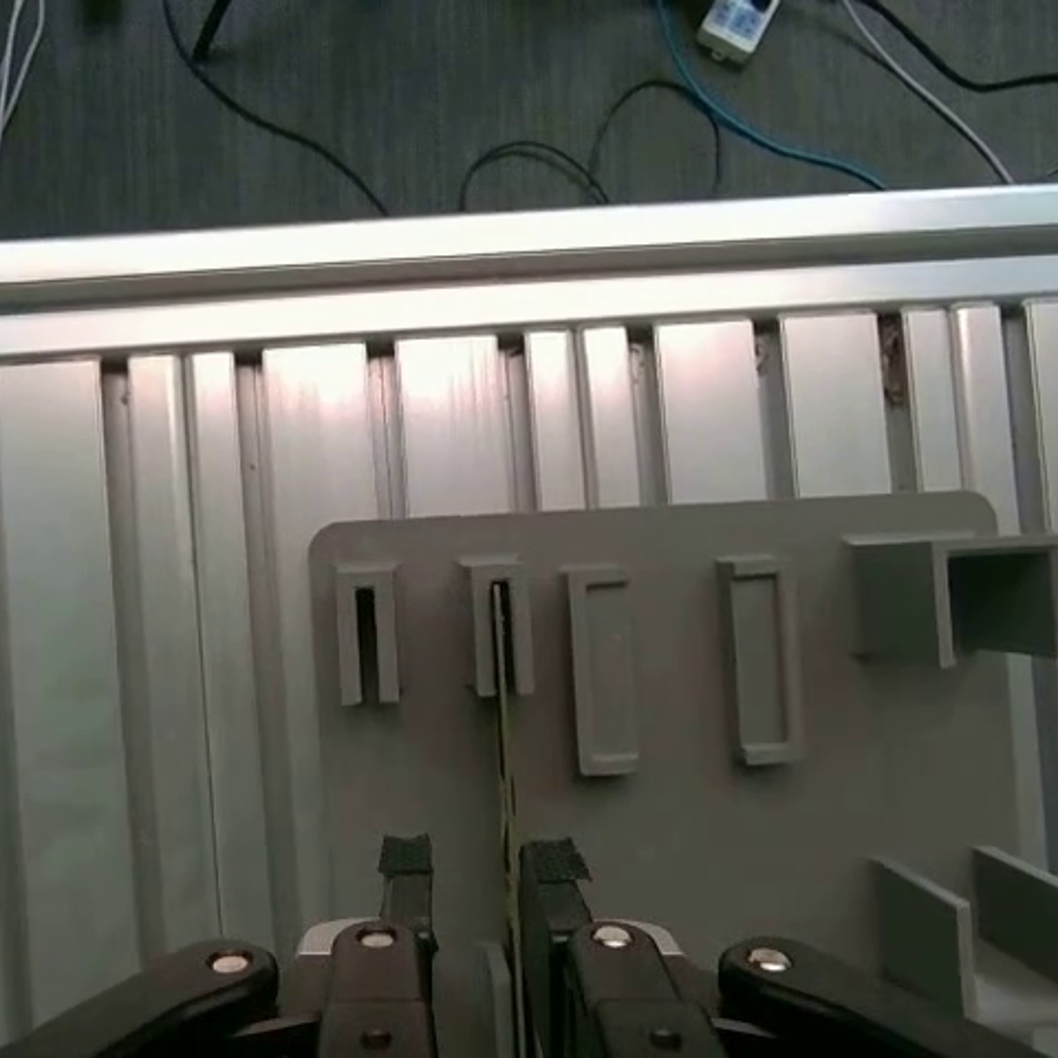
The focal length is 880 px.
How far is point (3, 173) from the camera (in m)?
1.099
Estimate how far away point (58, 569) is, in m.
0.259
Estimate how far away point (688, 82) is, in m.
1.138
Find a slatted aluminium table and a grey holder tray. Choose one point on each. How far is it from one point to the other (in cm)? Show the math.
Slatted aluminium table: at (51, 662), depth ≈ 25.8 cm
Grey holder tray: at (823, 860), depth ≈ 25.6 cm
Gap in the image plane ≈ 23.6 cm
Depth gap = 25.8 - 25.6 = 0.2 cm
Total distance = sqrt(gap in the image plane^2 + depth gap^2) = sqrt(23.6^2 + 0.2^2) = 23.6 cm
